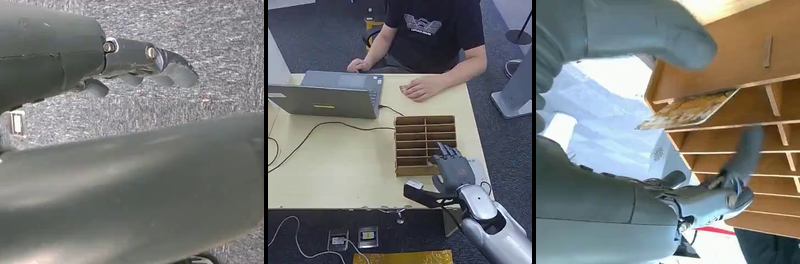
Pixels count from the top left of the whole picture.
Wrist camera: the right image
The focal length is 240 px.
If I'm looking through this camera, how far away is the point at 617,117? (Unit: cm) 250.0 centimeters
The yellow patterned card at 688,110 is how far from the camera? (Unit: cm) 15.2 centimeters
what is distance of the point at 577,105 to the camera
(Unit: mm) 2508 millimeters
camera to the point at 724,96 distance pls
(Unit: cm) 14.7 centimeters
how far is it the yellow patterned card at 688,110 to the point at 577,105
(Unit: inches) 99.6 inches
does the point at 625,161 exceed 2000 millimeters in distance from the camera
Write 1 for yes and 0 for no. 1
